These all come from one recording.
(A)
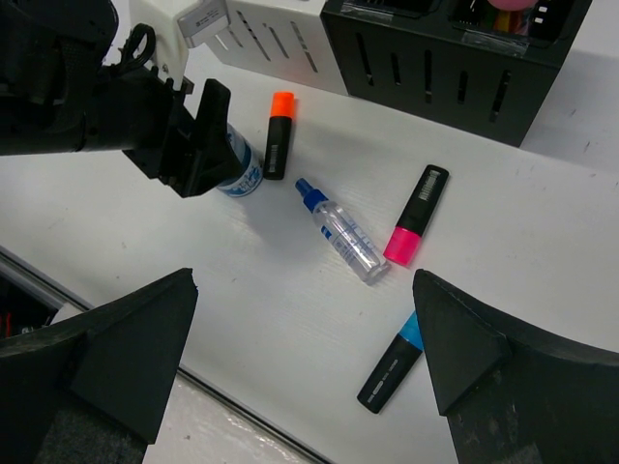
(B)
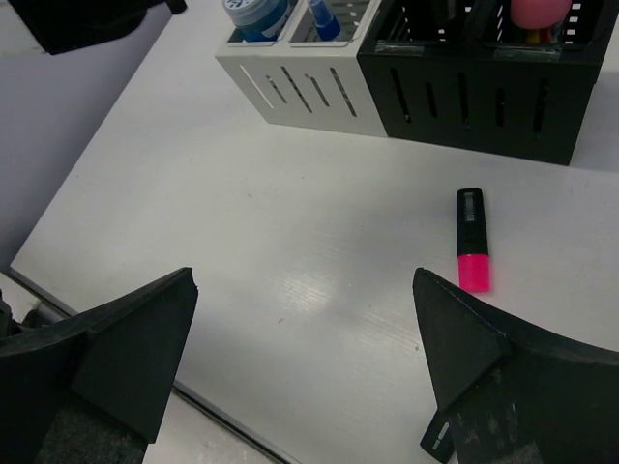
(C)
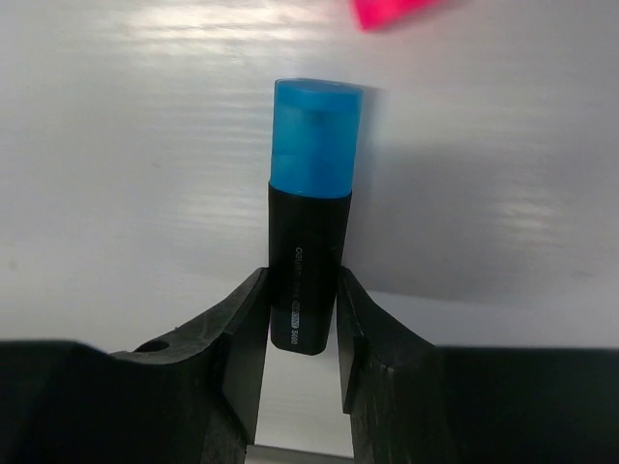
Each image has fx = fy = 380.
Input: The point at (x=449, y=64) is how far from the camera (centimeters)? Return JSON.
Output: {"value_cm": 10.6}
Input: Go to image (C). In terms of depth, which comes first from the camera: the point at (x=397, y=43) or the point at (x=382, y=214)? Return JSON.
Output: {"value": "point at (x=397, y=43)"}
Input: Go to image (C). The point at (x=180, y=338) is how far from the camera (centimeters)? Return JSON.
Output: {"value_cm": 8.0}
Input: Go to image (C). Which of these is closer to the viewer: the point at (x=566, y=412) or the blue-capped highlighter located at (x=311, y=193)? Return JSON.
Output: {"value": "point at (x=566, y=412)"}
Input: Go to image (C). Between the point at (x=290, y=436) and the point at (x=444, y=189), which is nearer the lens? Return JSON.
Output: {"value": "point at (x=444, y=189)"}
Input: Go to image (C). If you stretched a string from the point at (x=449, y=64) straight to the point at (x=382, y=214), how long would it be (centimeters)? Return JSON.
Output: {"value_cm": 5.0}
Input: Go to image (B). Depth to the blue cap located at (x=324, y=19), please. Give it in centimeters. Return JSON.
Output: {"value_cm": 37.5}
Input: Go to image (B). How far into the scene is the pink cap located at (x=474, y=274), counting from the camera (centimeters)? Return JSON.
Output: {"value_cm": 33.7}
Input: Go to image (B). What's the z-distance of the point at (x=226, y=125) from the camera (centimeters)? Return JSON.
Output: {"value_cm": 57.9}
